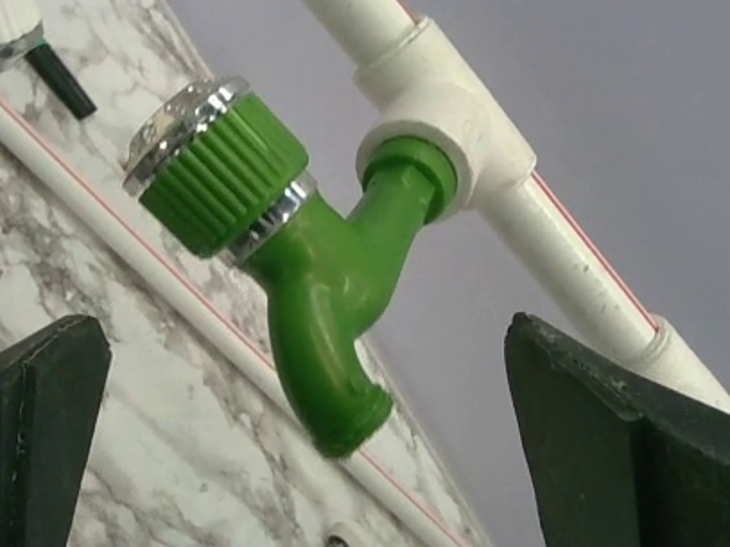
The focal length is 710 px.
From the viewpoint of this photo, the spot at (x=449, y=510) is 78.4 cm away.
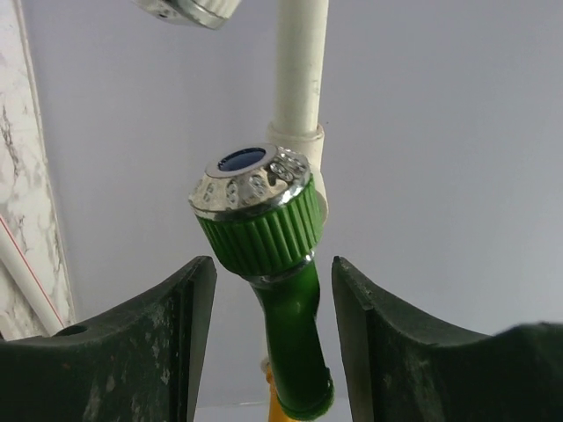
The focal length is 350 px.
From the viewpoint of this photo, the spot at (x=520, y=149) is 64.0 cm away.
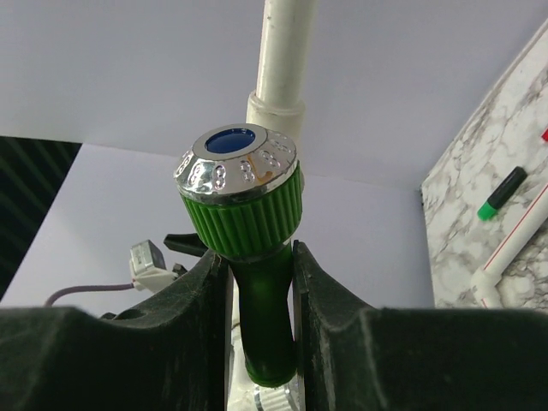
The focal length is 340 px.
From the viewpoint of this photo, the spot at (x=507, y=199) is 53.2 cm away.
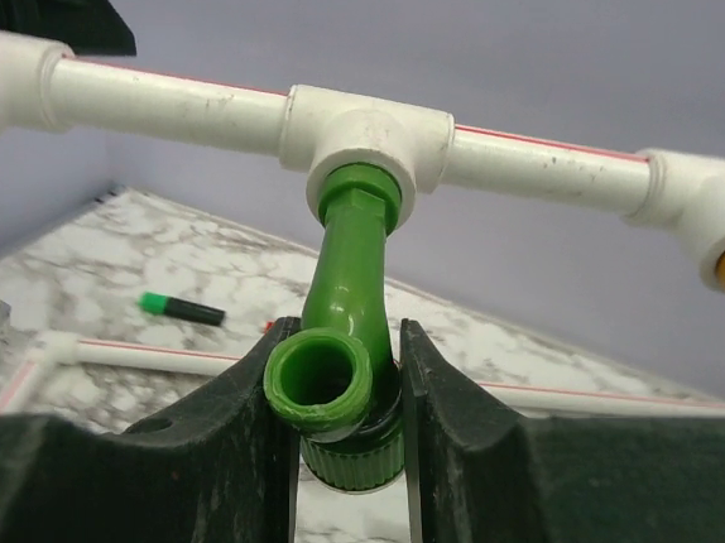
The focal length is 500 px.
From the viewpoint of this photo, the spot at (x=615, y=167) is 19.6 cm away.
